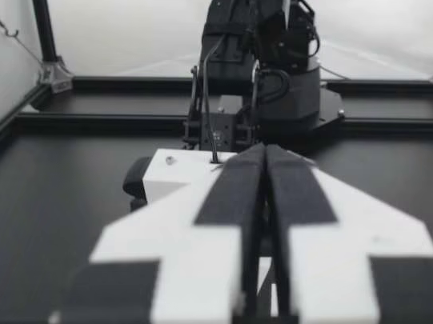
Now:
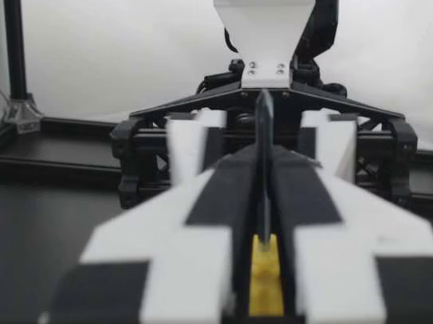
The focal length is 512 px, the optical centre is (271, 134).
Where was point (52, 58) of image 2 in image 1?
[75, 21]
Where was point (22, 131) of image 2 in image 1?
[57, 90]
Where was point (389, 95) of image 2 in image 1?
[385, 32]
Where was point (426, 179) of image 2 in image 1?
[422, 106]
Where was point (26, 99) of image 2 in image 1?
[56, 61]
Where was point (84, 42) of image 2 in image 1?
[102, 5]
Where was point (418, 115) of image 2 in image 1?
[413, 48]
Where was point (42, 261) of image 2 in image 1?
[95, 194]
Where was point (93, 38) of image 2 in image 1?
[109, 1]
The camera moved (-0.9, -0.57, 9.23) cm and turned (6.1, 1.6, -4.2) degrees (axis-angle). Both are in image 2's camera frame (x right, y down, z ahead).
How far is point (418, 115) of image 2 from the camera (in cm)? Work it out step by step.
Same point in image 1: (413, 48)
Lens distortion: small
Without the rotation = (413, 48) rotated by (-6.1, -1.6, 4.2) degrees = (400, 114)
Parallax in x = 400 - 418 = -18 px
Pixels from centre = 400 - 271 = 129 px
Depth = (focal length · move right - pixels from centre · move ahead) / parallax = (512 · (-0.9) - 129 · 9.23) / (-18) = (-460.8 - 1190.67) / (-18) = -1651.47 / (-18) = 91.7 cm
